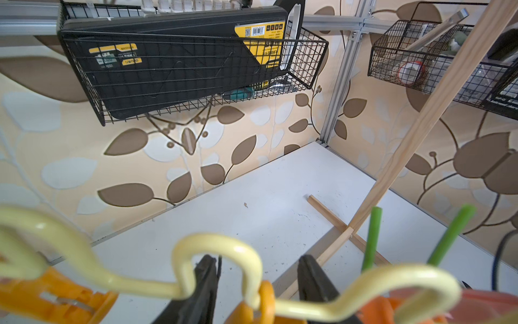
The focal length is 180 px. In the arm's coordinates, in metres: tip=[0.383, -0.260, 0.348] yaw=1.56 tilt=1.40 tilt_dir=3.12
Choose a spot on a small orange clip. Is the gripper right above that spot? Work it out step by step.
Small orange clip: at (263, 303)
Where the gripper would land: below the picture
Error right in the picture ≈ 0.001 m
Error up in the picture ≈ -0.021 m (as if seen from straight overhead; perspective puts the point's pixel above the landing spot)
Picture right, in the arm's axes = (cos(yaw), sin(yaw)) = (cos(1.56), sin(1.56)) = (0.011, 1.000)
Picture up, in the arm's axes = (-sin(yaw), cos(yaw)) = (-1.000, 0.011)
Move = error right × picture right + error up × picture up = 0.001 × (0.011, 1.000) + (-0.021) × (-1.000, 0.011) = (0.021, 0.001) m
Target = tip + move = (0.383, -0.260) + (0.021, 0.001) = (0.404, -0.259) m
Length of the move = √(0.021² + 0.001²) = 0.021 m
Lined up (within 0.02 m)? 0.021 ≥ 0.02, so no
